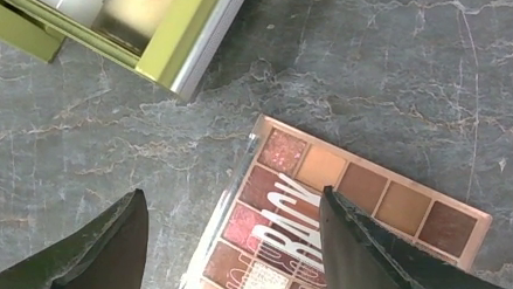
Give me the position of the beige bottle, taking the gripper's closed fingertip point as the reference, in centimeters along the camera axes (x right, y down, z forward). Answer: (-3.9, -7.6, 5.8)
